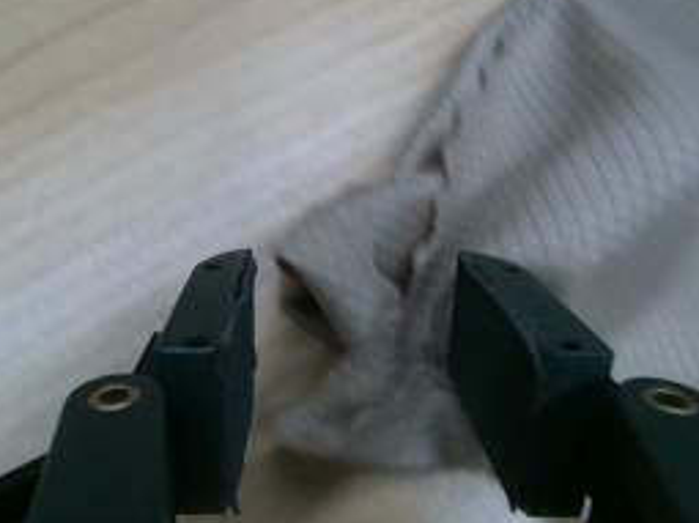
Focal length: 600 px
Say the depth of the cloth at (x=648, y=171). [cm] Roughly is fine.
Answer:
I'd say 14 cm.
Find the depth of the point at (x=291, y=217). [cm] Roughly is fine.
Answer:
13 cm or so.
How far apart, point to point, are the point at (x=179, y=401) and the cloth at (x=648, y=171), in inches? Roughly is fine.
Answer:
My estimate is 4 in.
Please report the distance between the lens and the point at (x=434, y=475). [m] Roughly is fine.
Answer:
Roughly 0.11 m from the viewpoint.
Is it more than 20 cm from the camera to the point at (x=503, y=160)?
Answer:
No
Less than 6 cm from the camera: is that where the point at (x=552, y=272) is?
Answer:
No
